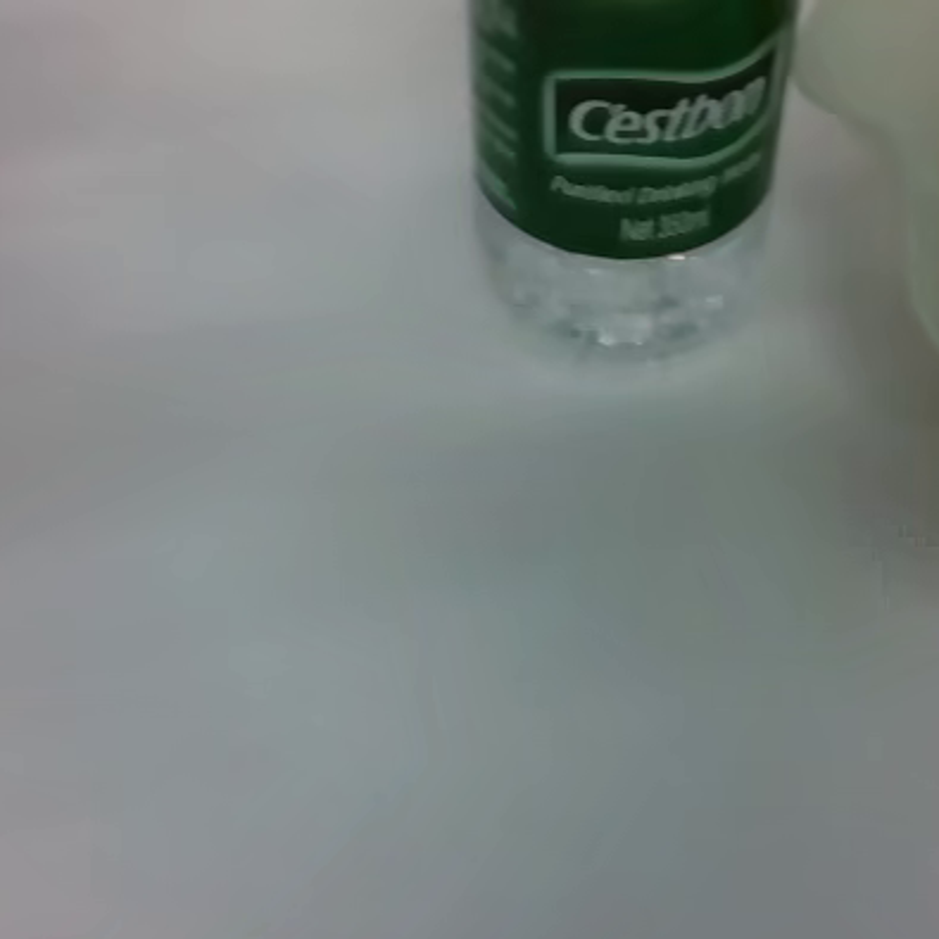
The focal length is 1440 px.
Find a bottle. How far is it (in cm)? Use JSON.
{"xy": [624, 112], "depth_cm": 24.6}
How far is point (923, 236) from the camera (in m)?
0.25
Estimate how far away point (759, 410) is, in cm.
28.8
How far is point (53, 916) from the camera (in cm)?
22.5
